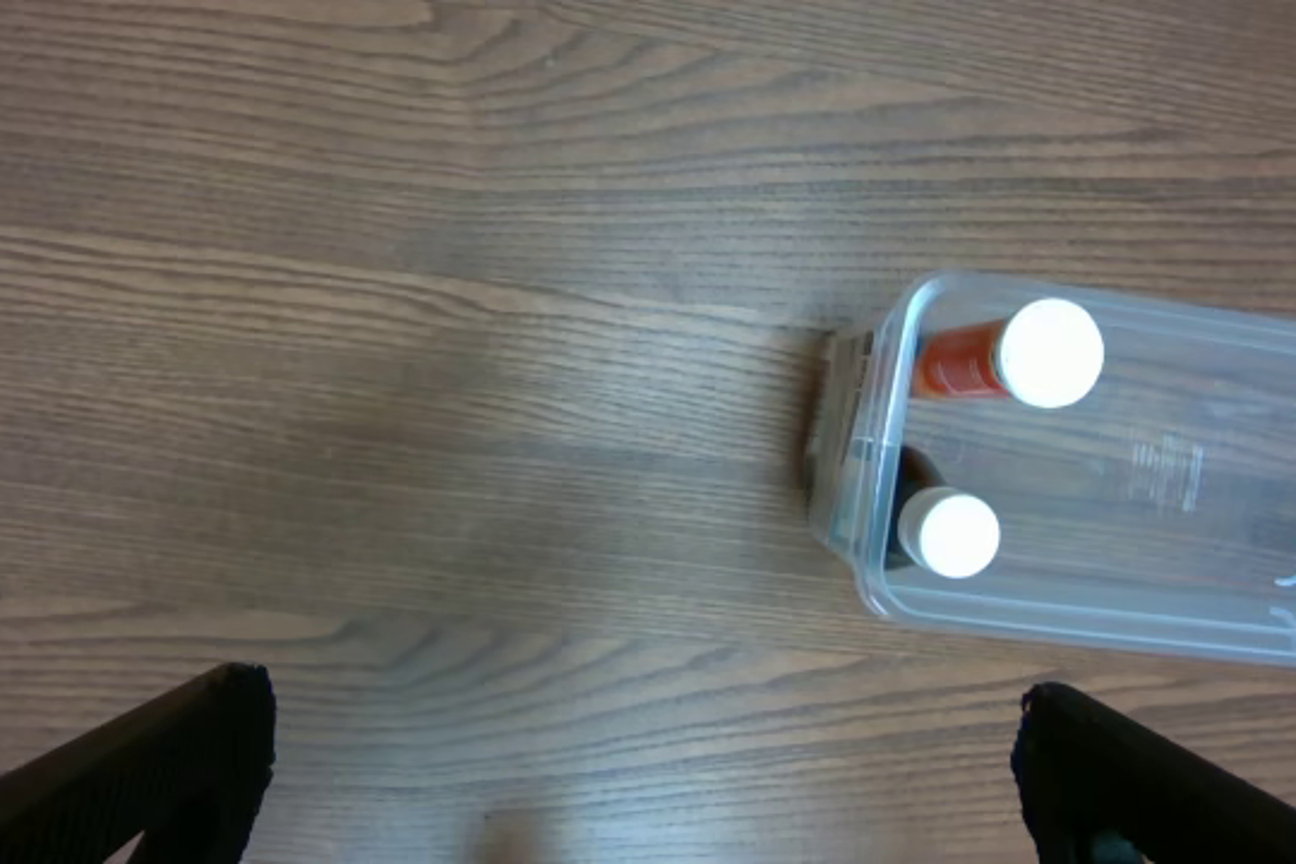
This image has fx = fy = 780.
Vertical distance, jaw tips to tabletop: 276 mm
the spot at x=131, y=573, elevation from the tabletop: 0 mm
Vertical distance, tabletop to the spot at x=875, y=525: 91 mm
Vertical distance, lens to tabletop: 369 mm
